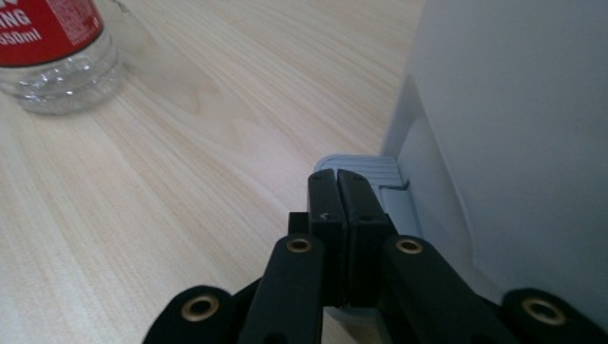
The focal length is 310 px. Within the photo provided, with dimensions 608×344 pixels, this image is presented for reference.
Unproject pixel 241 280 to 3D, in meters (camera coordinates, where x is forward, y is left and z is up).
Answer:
(0.129, 0.026, -0.045)

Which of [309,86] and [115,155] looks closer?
[115,155]

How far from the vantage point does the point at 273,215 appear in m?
0.149

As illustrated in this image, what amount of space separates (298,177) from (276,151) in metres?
0.022

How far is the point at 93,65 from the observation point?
0.564ft

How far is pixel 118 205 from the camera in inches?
5.77

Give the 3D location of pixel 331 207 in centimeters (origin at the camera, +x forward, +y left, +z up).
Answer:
(7.9, -0.7, -0.9)

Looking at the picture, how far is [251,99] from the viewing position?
202 mm

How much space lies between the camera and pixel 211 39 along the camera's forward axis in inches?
9.62

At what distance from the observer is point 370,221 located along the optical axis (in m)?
0.072

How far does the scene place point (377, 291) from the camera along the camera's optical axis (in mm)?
75

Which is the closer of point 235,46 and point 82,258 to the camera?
point 82,258

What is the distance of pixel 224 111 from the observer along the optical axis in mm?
193

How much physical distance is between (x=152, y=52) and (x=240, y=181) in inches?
5.46

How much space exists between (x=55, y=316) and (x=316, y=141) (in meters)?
0.140

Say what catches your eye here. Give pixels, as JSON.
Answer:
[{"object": "grey foot pedal", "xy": [372, 171]}]

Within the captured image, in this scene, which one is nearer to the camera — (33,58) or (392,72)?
(33,58)

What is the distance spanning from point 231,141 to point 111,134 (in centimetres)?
6.7
